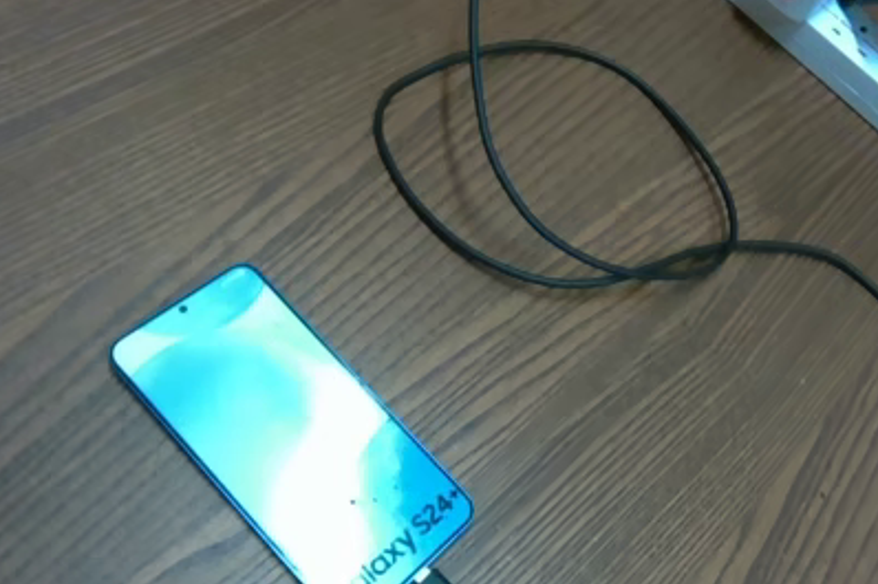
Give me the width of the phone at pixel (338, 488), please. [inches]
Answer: 2.9
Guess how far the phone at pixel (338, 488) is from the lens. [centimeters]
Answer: 30.0
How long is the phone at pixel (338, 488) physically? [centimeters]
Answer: 15.7
